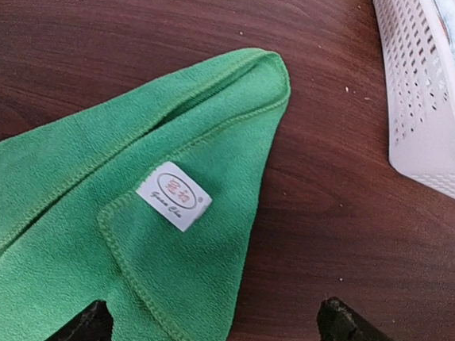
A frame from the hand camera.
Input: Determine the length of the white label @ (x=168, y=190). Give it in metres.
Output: 0.034
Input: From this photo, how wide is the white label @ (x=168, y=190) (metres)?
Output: 0.024
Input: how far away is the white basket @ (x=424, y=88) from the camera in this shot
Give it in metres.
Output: 0.140
